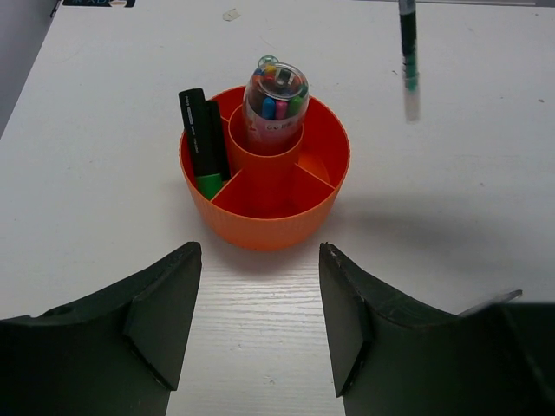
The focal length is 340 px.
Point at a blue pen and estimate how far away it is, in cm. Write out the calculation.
Location: (269, 104)
Endpoints: (268, 97), (268, 119)
Size in pixels = 119 - 97 = 22 px
Actual size: about 1.5 cm
Distance = focal length * actual size / size in pixels = 340 * 1.5 / 22 = 23.2 cm
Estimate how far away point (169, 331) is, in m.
0.105
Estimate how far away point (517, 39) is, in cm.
52.7
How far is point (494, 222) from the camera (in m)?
0.378
